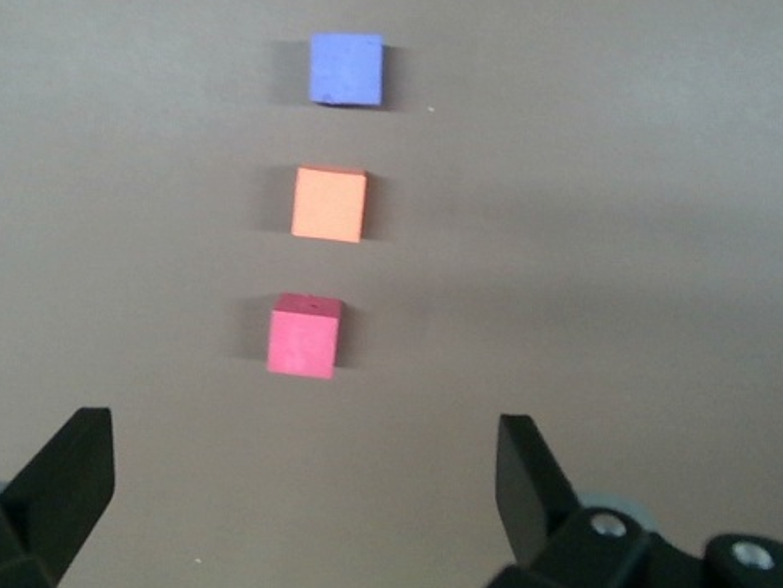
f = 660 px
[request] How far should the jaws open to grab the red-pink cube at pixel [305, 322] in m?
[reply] About 0.062 m across.
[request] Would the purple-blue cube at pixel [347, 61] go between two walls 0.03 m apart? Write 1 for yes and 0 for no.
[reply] 0
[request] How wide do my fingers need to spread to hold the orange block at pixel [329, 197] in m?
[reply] Roughly 0.059 m.
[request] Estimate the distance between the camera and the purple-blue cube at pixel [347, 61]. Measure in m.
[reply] The purple-blue cube at pixel [347, 61] sits about 0.566 m away.
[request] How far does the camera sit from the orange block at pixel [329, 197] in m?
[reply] Estimated at 0.574 m.
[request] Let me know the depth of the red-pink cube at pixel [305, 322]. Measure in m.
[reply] It's about 0.599 m away.
